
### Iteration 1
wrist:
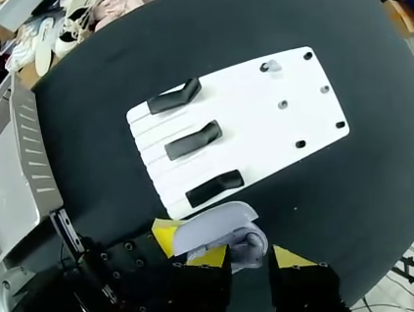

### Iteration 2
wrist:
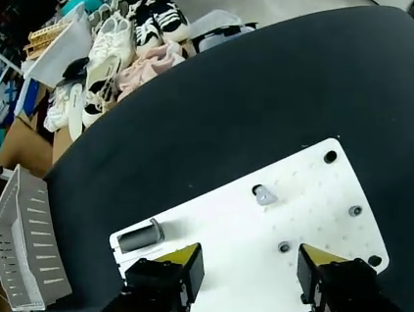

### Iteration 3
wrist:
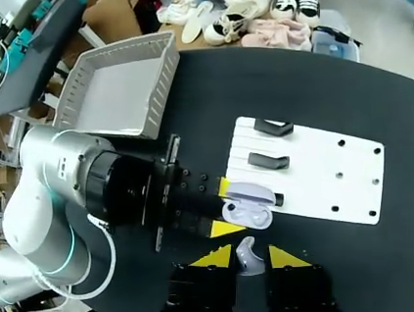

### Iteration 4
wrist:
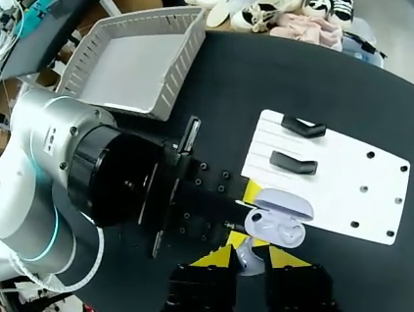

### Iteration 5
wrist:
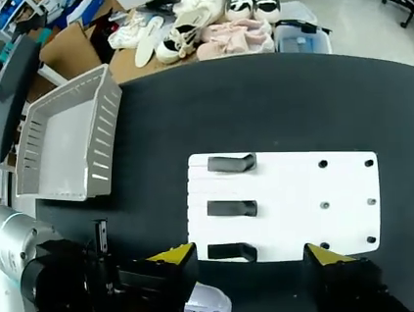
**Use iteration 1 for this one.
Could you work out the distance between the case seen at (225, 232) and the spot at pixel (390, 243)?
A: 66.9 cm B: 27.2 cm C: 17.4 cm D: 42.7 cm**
D: 42.7 cm

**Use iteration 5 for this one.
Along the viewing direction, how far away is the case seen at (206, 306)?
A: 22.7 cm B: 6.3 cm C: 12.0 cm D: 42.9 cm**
C: 12.0 cm

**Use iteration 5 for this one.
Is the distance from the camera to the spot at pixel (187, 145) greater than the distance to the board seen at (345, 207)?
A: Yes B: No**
A: Yes

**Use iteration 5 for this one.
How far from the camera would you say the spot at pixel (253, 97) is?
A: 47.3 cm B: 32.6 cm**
B: 32.6 cm

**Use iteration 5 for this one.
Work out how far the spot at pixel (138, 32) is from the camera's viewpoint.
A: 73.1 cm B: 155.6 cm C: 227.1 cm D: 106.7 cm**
A: 73.1 cm

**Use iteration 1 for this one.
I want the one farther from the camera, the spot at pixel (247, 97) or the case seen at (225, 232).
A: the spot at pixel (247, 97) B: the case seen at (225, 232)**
A: the spot at pixel (247, 97)

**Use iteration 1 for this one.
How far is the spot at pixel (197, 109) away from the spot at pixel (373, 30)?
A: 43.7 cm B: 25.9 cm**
A: 43.7 cm

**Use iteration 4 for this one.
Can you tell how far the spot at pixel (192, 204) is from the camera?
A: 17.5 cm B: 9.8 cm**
A: 17.5 cm

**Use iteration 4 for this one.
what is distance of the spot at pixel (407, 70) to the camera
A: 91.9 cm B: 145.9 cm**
A: 91.9 cm

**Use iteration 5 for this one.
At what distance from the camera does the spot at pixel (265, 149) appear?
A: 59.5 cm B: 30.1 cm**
B: 30.1 cm

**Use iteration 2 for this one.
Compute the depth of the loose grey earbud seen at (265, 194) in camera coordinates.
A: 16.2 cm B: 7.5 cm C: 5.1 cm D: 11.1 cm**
A: 16.2 cm

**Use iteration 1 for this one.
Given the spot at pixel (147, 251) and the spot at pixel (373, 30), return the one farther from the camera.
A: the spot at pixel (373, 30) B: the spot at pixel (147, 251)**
A: the spot at pixel (373, 30)

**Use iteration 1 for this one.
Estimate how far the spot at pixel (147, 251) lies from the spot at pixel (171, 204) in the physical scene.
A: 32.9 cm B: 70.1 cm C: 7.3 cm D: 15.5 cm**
D: 15.5 cm

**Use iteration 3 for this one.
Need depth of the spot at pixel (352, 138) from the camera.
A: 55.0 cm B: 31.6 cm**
B: 31.6 cm

